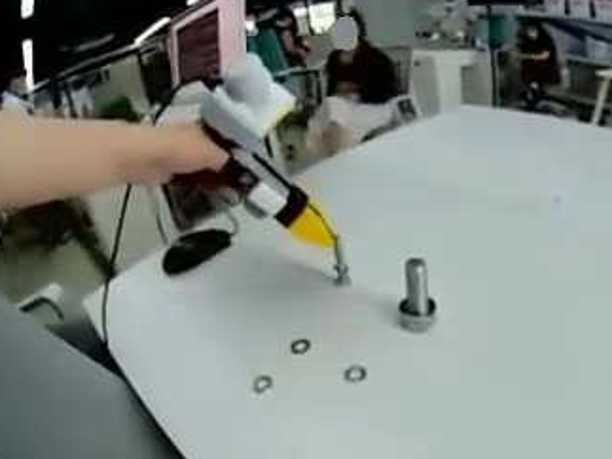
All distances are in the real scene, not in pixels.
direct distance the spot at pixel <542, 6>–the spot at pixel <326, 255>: 5734 millimetres.
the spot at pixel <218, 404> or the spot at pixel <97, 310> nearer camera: The spot at pixel <218, 404>.
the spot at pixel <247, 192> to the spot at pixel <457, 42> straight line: 5216 millimetres.
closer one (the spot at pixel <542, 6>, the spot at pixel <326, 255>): The spot at pixel <326, 255>.
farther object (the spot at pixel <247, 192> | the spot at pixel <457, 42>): The spot at pixel <457, 42>.
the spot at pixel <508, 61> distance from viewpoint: 4142 millimetres.
